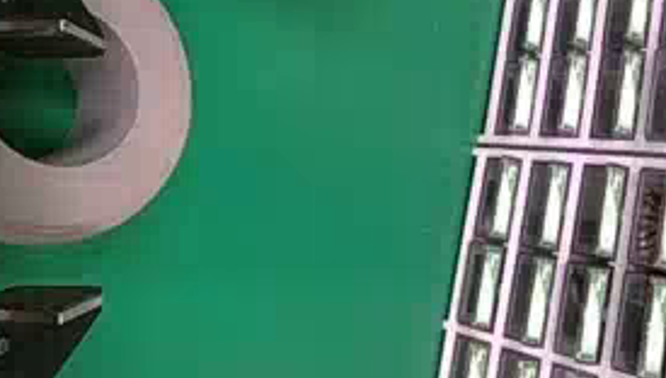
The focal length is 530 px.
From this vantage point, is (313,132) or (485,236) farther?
(485,236)

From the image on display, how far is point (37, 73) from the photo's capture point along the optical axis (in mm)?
198

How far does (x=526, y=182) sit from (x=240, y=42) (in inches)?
11.34

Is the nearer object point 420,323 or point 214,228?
point 214,228

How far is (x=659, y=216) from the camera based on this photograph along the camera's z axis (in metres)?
0.378

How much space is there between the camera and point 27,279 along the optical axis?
7.91 inches

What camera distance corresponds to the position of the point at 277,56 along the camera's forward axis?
290mm

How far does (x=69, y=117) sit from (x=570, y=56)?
0.398m

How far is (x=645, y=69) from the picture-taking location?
40.9 cm

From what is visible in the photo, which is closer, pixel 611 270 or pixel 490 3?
pixel 611 270

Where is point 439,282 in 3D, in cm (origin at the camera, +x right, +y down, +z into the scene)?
(9.3, 8.1, 46.1)

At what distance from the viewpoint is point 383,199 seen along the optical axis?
1.257ft

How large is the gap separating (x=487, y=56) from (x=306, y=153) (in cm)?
25.9

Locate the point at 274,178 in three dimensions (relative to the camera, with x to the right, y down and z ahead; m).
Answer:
(-0.033, -0.006, 0.298)

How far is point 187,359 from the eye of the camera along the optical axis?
26.2 cm

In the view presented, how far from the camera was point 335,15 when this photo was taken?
324 mm

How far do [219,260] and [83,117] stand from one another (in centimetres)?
10.4
